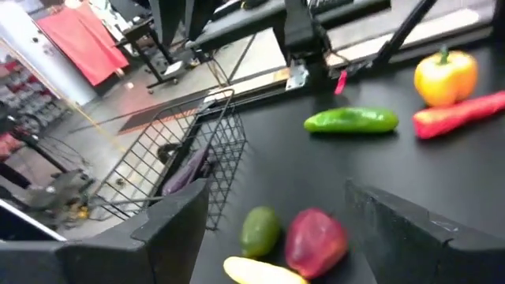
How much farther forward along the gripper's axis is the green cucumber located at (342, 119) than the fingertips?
358 millimetres
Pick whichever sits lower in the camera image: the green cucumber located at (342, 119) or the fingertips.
the fingertips
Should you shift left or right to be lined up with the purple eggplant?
left
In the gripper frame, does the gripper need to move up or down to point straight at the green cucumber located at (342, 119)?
down
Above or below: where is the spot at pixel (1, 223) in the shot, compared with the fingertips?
below
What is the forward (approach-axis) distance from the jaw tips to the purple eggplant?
367 millimetres
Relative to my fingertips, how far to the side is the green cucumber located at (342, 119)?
right 149 millimetres
